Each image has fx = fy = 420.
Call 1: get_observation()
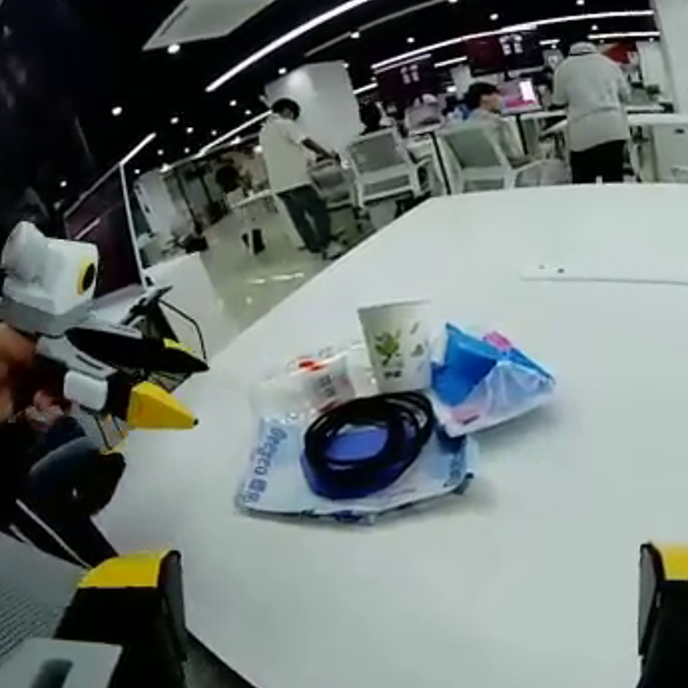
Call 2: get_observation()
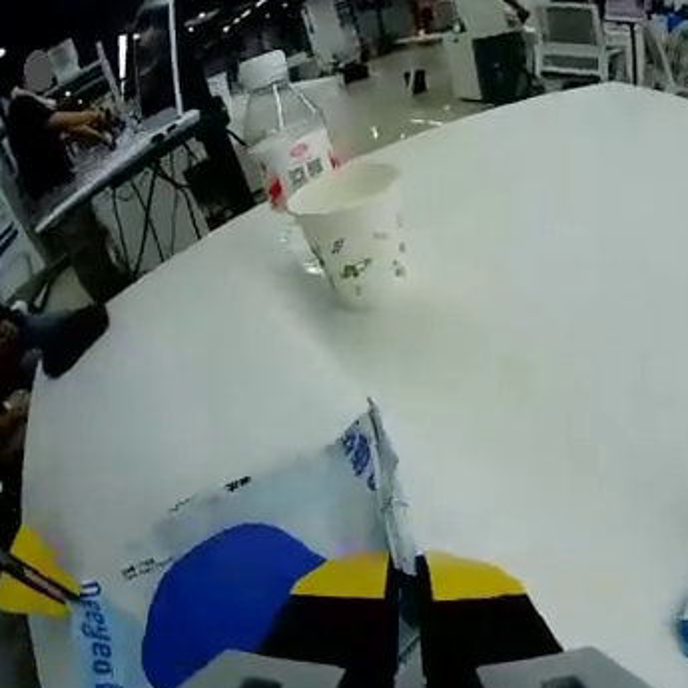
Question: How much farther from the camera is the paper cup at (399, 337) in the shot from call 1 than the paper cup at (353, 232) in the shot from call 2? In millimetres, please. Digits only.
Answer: 142

